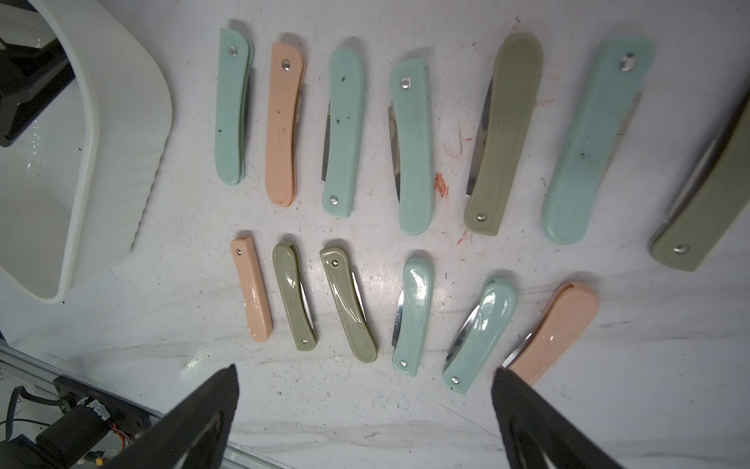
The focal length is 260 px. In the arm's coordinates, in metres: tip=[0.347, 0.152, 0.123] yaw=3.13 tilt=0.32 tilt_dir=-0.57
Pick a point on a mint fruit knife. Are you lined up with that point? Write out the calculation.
Mint fruit knife: pixel (488, 319)
Where the gripper would land: (403, 268)
Gap right in the image ≈ 0.059 m
Gap up in the image ≈ -0.030 m
Image right, in the arm's axes = (cos(yaw), sin(yaw)) = (cos(3.13), sin(3.13)) = (-1.000, 0.012)
Image up, in the arm's axes = (-sin(yaw), cos(yaw)) = (-0.012, -1.000)
Move = gap right × image right + gap up × image up = 0.059 × (-1.000, 0.012) + (-0.030) × (-0.012, -1.000) = (-0.059, 0.031) m
Target = tip + move = (0.347, 0.152) + (-0.059, 0.031) = (0.288, 0.183) m
Distance to move = √((-0.059)² + 0.031²) = 0.067 m
Lined up (within 0.02 m)? 0.067 ≥ 0.02, so no
